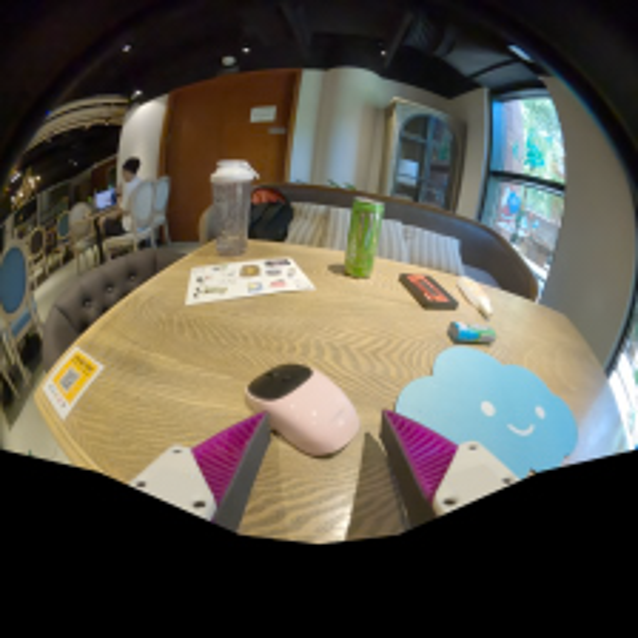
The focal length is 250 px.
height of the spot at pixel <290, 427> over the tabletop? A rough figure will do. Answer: Relative to the tabletop, the height of the spot at pixel <290, 427> is 2 cm.
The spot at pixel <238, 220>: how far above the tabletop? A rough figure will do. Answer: Relative to the tabletop, the height of the spot at pixel <238, 220> is 8 cm.
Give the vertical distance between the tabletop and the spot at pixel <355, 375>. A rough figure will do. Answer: Relative to the tabletop, the height of the spot at pixel <355, 375> is 0 cm.
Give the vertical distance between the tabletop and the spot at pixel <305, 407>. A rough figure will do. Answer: Measured up from the tabletop, the spot at pixel <305, 407> is at 3 cm.
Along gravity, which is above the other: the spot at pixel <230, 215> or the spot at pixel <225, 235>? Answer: Of the spot at pixel <230, 215> and the spot at pixel <225, 235>, the spot at pixel <230, 215> is higher.
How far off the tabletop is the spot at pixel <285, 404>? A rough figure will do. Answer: The spot at pixel <285, 404> is 3 cm above the tabletop.
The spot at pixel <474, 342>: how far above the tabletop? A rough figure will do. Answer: The spot at pixel <474, 342> is 0 cm above the tabletop.
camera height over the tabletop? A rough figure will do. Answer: The lens's height over the tabletop is 19 cm.
